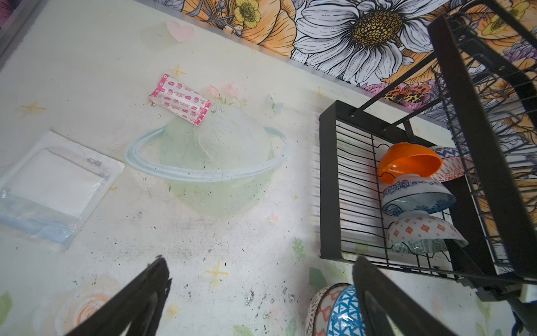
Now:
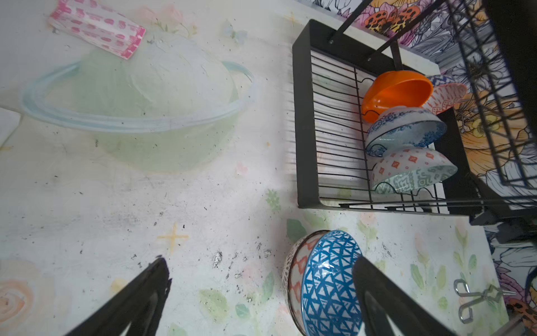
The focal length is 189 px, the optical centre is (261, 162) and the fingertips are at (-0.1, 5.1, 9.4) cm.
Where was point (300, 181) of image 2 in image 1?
[323, 233]
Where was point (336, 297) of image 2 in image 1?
out of view
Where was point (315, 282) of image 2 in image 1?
[334, 333]
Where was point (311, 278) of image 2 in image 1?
[331, 329]
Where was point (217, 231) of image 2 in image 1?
[251, 271]
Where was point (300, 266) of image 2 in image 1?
[325, 314]
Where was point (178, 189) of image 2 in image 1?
[223, 231]
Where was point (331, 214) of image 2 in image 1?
[349, 267]
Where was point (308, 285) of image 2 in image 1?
[329, 335]
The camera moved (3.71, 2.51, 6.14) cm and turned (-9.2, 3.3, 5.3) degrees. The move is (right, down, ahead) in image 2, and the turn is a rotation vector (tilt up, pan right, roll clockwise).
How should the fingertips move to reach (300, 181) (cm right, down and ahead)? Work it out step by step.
In image 1: (323, 233)
Lens distortion: small, but non-square pixels can throw off triangulation
Estimated depth ~ 27.7 cm
Right of the camera = (x - centre x) * depth / focal length = (300 - 261) * 27.7 / 189 = 5.7 cm
Down from the camera = (y - centre y) * depth / focal length = (181 - 162) * 27.7 / 189 = 2.8 cm
Offset = (right, down, depth) - fingertips = (5.7, 2.8, 27.7) - (-0.1, 5.1, 9.4) = (5.8, -2.3, 18.3) cm
Between the fingers? no
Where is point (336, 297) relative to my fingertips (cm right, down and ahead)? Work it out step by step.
In image 1: out of view, so can't triangulate
Estimated depth ~ 25.1 cm
Right of the camera ~ 9.9 cm
Down from the camera ~ 16.9 cm
Offset = (right, down, depth) - fingertips = (9.9, 16.9, 25.1) - (-0.1, 5.1, 9.4) = (10.0, 11.8, 15.7) cm
Between the fingers? no
